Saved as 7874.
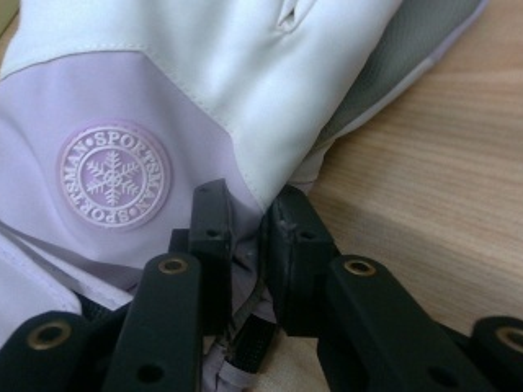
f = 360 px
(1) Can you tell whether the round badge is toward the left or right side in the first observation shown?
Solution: Left.
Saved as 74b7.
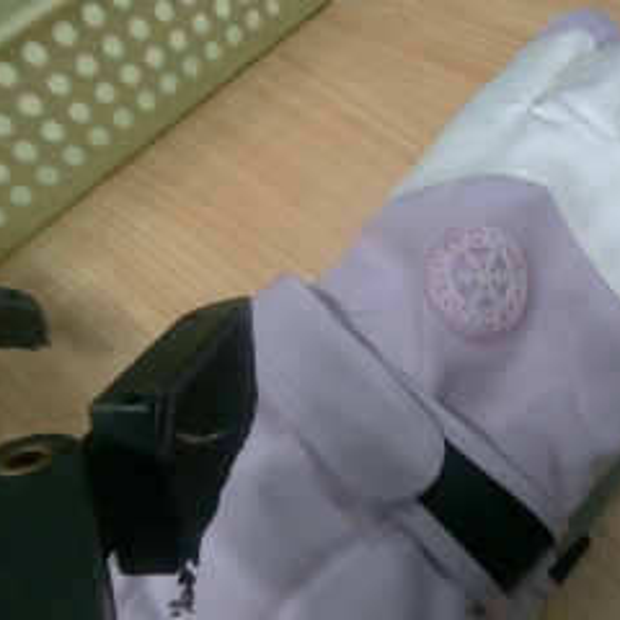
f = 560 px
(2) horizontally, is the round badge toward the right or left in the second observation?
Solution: Right.
